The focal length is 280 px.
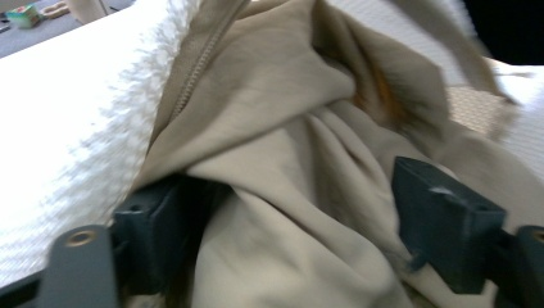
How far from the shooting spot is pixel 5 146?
0.834 feet

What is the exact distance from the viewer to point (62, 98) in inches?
11.67

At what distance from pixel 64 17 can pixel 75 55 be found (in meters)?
1.92

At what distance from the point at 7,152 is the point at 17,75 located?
128 mm

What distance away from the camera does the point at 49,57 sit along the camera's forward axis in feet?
1.13

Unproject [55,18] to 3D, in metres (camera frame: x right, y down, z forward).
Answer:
(-1.368, -0.860, 1.749)

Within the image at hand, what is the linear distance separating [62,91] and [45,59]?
7.9 centimetres

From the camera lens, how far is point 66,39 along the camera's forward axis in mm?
372

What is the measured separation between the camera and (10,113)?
0.28 meters

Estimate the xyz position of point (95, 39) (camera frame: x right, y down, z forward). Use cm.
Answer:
(-23.7, -15.5, 37.2)

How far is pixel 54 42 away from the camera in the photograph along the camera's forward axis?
1.200 feet

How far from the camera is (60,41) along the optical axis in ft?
1.21

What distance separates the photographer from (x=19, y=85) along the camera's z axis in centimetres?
31.0
